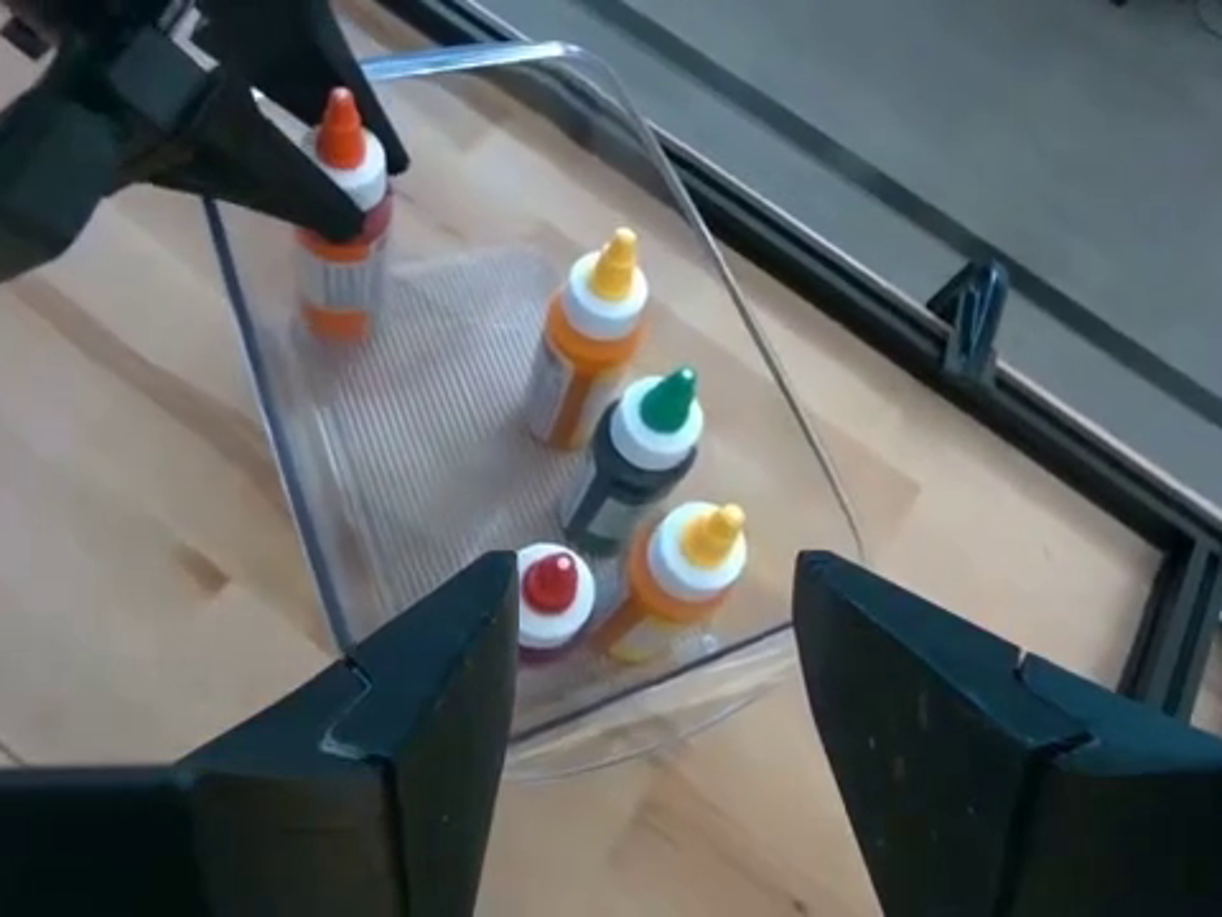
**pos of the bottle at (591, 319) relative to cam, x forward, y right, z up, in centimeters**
(28.0, -0.2, 4.6)

